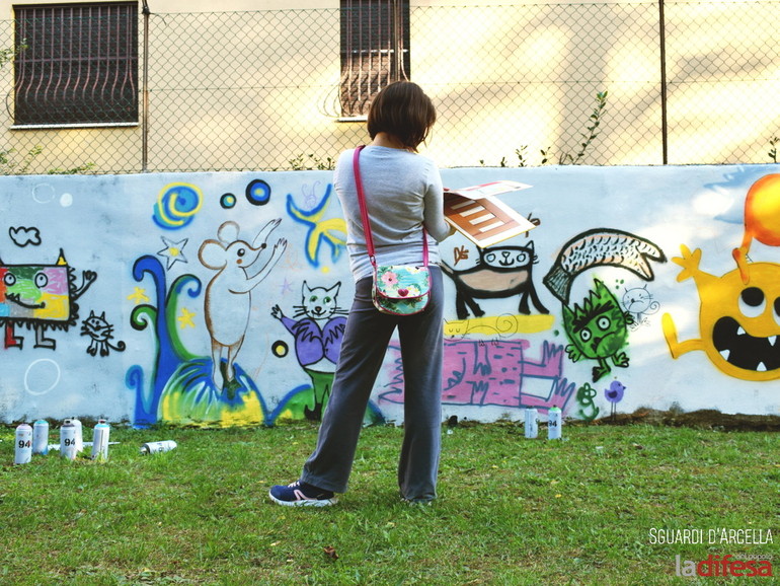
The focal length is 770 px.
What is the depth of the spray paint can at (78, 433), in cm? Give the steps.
Edges: (75, 418), (80, 452)
Physical size ≈ 19.9 cm
Size in pixels = sqrt((80 - 75)^2 + (452 - 418)^2) = 34 px
Depth = focal length * physical size / size in pixels = 770 * 19.9 / 34 = 450.7 cm
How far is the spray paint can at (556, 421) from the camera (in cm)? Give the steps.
Edges: (556, 406), (554, 439)
Physical size ≈ 21.1 cm
Size in pixels = sqrt((556 - 554)^2 + (439 - 406)^2) = 33 px
Depth = focal length * physical size / size in pixels = 770 * 21.1 / 33 = 492.3 cm
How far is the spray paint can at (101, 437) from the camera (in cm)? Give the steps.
Edges: (102, 418), (99, 460)
Physical size ≈ 23.5 cm
Size in pixels = sqrt((102 - 99)^2 + (460 - 418)^2) = 42 px
Depth = focal length * physical size / size in pixels = 770 * 23.5 / 42 = 430.8 cm
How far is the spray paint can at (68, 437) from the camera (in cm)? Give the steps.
Edges: (68, 418), (68, 459)
Physical size ≈ 22.8 cm
Size in pixels = 459 - 418 = 41 px
Depth = focal length * physical size / size in pixels = 770 * 22.8 / 41 = 428.2 cm
